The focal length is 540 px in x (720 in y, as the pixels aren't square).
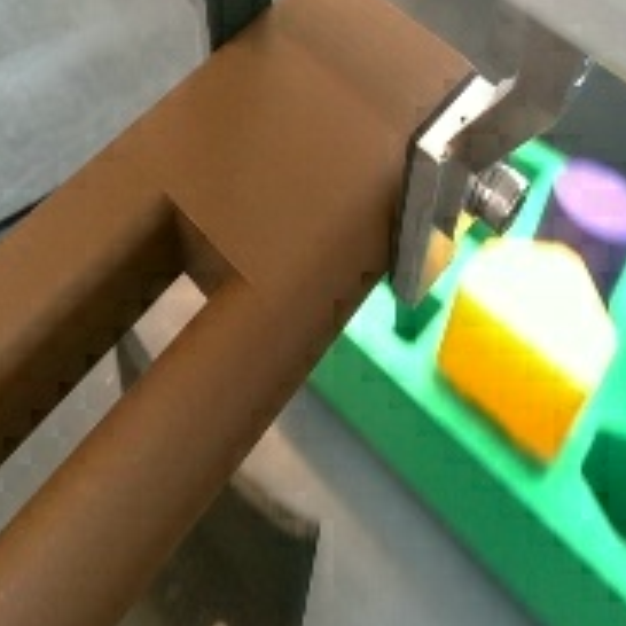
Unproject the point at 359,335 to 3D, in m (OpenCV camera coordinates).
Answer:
(0.024, 0.008, 0.285)

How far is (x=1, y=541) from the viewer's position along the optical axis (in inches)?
3.82

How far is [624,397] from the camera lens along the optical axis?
0.933 feet

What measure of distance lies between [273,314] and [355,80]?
0.056m

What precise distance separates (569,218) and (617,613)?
14.1 cm

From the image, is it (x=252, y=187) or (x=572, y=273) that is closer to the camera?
(x=252, y=187)

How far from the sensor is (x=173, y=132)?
128 millimetres

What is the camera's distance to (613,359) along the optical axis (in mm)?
298

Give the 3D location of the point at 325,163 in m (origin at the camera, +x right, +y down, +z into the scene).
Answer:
(0.003, -0.026, 0.125)

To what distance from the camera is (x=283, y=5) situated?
0.488 feet

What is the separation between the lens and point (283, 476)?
0.293 metres

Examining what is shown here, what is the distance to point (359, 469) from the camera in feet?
0.988

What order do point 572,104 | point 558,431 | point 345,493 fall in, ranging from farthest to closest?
1. point 572,104
2. point 345,493
3. point 558,431

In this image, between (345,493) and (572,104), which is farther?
(572,104)

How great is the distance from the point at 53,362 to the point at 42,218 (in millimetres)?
25

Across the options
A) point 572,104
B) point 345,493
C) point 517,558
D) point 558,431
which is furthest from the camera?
point 572,104

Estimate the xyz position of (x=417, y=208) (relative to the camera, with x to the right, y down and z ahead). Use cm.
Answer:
(2.2, -1.7, 11.5)

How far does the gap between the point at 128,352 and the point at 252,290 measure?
0.494 feet

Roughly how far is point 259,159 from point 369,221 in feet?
0.092

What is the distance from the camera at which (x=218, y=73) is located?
0.136m

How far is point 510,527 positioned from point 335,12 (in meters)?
0.195

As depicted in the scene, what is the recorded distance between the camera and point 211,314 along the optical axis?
0.362ft

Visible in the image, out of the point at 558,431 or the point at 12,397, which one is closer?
the point at 12,397
